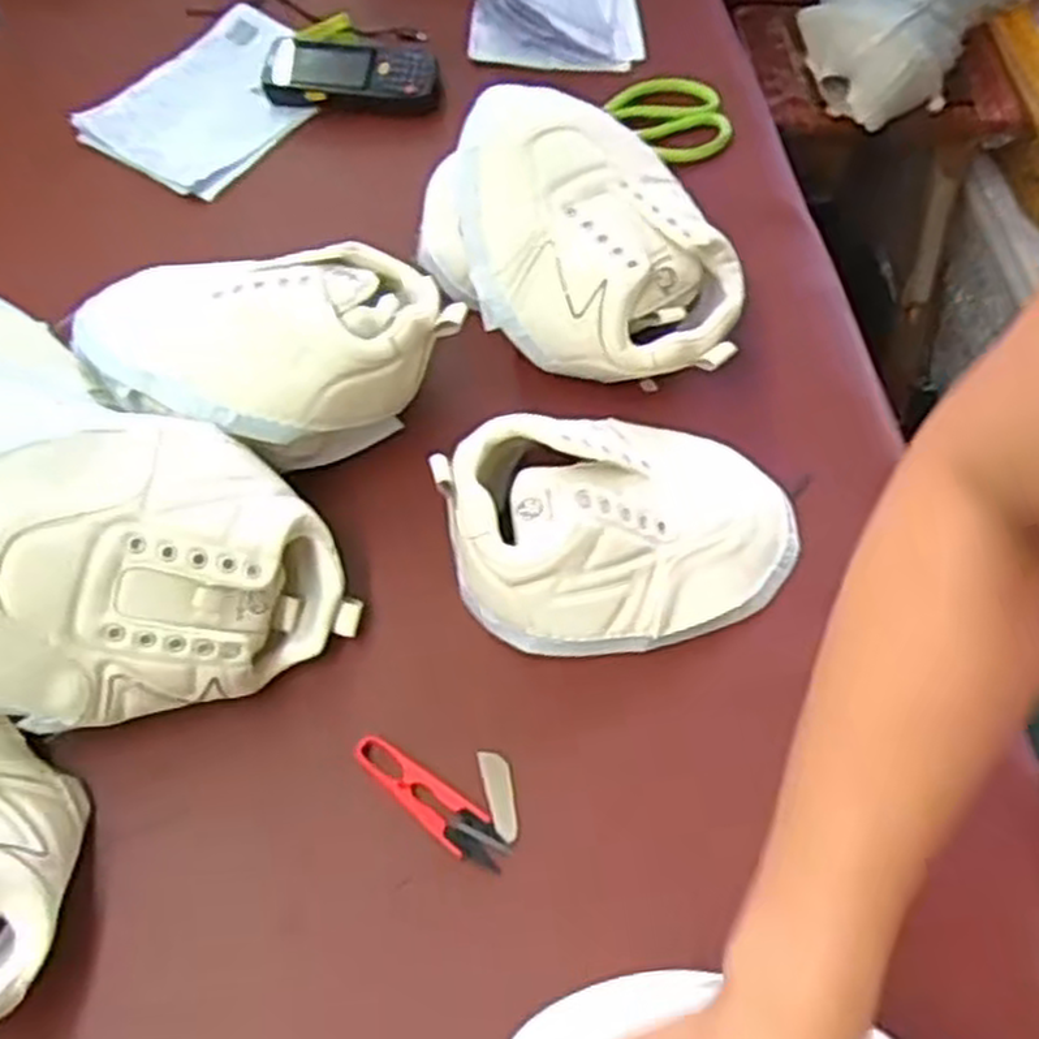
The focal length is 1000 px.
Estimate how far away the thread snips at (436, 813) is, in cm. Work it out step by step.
Opposite edges: (359, 740), (499, 872)
True span ≈ 10.6 cm
Apparent span = √((499 - 359)² + (872 - 740)²) = 192 px
Distance from the camera = focal length × true span / apparent span = 1000 × 10.6 / 192 = 55.2 cm
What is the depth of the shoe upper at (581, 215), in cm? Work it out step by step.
Opposite edges: (456, 143), (735, 354)
True span ≈ 24.1 cm
Apparent span = √((735 - 456)² + (354 - 143)²) = 350 px
Distance from the camera = focal length × true span / apparent span = 1000 × 24.1 / 350 = 68.9 cm
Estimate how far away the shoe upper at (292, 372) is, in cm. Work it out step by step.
Opposite edges: (78, 362), (467, 312)
True span ≈ 24.9 cm
Apparent span = √((467 - 78)² + (362 - 312)²) = 392 px
Distance from the camera = focal length × true span / apparent span = 1000 × 24.9 / 392 = 63.5 cm
